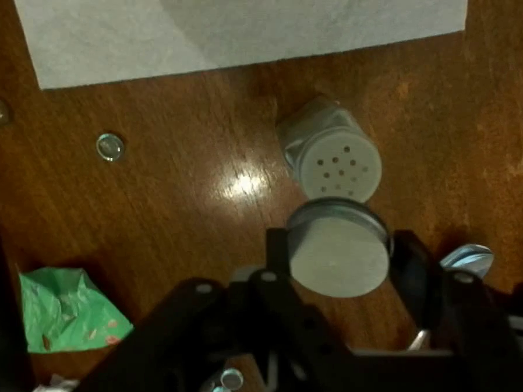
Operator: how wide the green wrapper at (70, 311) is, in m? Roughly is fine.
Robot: I'd say 0.07 m.
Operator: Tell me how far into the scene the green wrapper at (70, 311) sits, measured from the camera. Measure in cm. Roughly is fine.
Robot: 32 cm or so.
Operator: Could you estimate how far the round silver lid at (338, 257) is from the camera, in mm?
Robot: 163 mm.
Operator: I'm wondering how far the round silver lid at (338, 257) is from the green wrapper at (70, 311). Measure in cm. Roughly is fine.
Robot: Around 24 cm.
